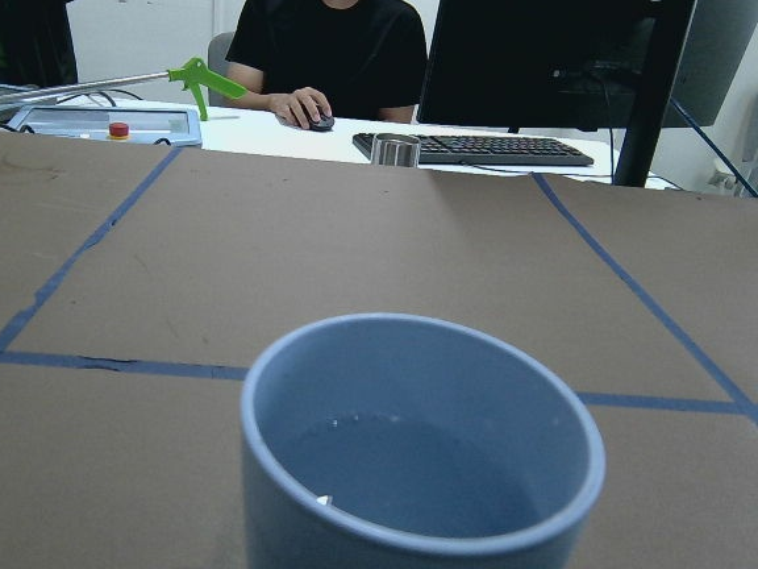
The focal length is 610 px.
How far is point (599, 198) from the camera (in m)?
0.649
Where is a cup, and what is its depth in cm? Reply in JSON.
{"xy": [411, 443], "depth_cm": 17.8}
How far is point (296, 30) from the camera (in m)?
1.454
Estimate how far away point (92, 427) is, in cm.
26.7
